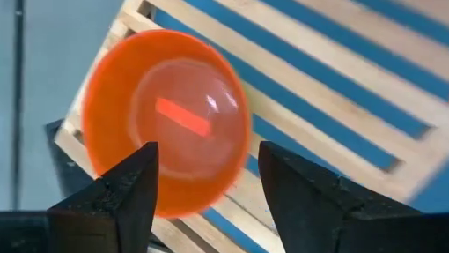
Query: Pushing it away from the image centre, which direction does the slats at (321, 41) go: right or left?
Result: Right.
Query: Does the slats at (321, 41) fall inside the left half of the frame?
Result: No.
